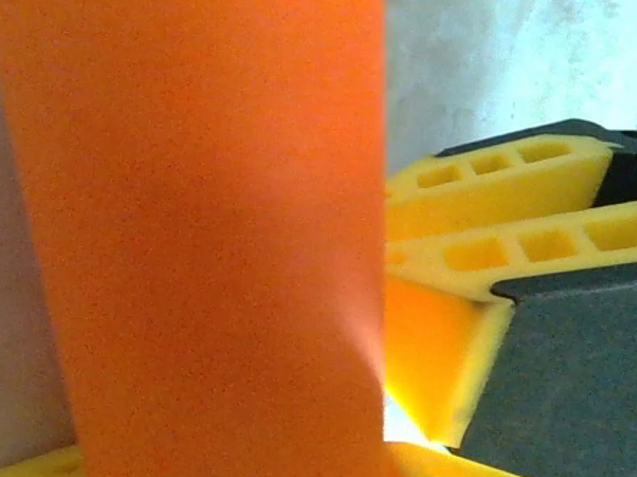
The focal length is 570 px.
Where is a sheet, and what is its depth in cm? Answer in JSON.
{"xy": [199, 200], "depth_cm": 5.7}
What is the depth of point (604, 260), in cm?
9.0
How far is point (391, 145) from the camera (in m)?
0.15
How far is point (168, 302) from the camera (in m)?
0.06
